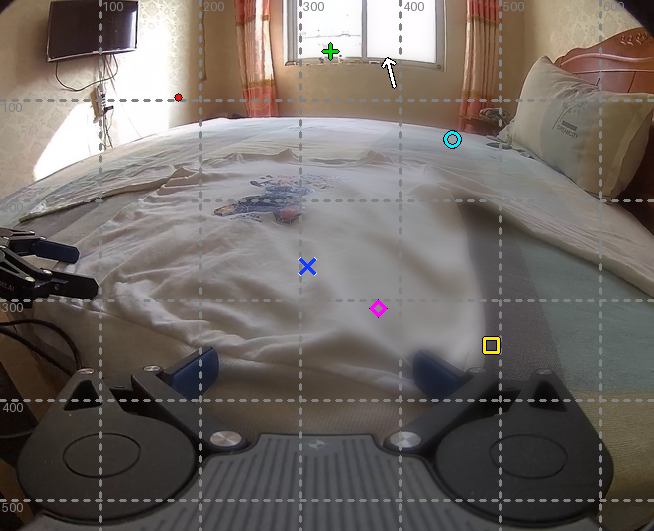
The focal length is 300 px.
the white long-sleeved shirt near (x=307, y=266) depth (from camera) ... 22.9 centimetres
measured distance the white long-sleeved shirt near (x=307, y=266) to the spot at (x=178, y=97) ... 265.5 centimetres
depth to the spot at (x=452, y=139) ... 91.4 centimetres
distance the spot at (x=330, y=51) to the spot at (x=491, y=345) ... 293.1 centimetres
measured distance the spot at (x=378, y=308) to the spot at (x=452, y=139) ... 99.3 centimetres
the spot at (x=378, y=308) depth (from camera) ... 18.9 centimetres
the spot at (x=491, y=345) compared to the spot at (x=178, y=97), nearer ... The spot at (x=491, y=345)
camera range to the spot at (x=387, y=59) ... 205.1 centimetres
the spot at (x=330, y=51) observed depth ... 219.0 centimetres
